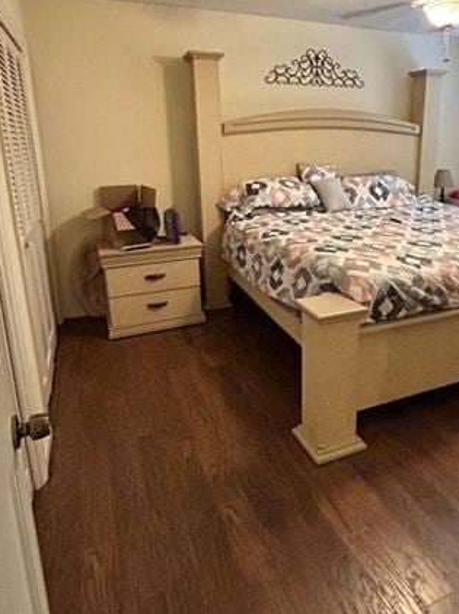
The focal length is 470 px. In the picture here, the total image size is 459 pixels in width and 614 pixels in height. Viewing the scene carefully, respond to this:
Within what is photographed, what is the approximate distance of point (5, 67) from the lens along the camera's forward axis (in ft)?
7.38

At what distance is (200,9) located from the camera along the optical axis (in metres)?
3.34

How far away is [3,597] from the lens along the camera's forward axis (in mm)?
773

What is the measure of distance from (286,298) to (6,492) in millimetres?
1710

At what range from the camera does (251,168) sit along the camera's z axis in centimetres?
369

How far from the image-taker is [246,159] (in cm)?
366

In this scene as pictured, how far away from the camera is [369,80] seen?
392 cm

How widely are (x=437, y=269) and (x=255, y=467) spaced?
1.19 meters

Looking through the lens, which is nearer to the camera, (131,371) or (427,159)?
(131,371)

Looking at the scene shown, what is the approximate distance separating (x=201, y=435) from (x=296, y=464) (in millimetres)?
479

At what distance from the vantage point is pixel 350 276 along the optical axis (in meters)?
2.01

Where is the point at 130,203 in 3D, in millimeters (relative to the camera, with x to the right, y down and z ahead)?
(-722, -800, 3587)

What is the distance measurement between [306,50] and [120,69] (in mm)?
1530

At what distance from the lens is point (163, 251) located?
10.7 ft

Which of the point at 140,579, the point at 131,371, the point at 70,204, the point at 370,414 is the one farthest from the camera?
the point at 70,204

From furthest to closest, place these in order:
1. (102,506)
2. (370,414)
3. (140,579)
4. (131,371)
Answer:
(131,371), (370,414), (102,506), (140,579)

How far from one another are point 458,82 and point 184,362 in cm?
389

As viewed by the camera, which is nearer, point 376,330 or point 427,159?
point 376,330

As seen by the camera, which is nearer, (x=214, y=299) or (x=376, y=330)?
(x=376, y=330)

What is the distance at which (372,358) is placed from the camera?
203 centimetres

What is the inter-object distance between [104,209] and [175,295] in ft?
2.71

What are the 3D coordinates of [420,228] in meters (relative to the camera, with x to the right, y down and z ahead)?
(1.24, -0.52, 2.85)

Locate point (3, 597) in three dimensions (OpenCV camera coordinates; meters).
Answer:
(-0.31, 0.40, 0.77)
